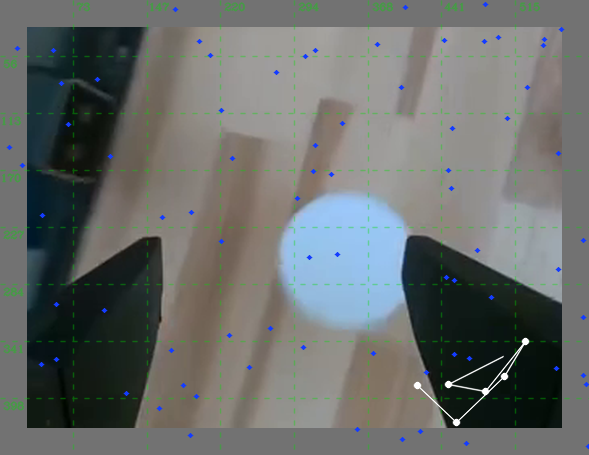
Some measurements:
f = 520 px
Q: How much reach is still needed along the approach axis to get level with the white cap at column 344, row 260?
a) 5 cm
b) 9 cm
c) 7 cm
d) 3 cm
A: a
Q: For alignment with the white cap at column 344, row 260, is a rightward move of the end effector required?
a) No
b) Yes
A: b
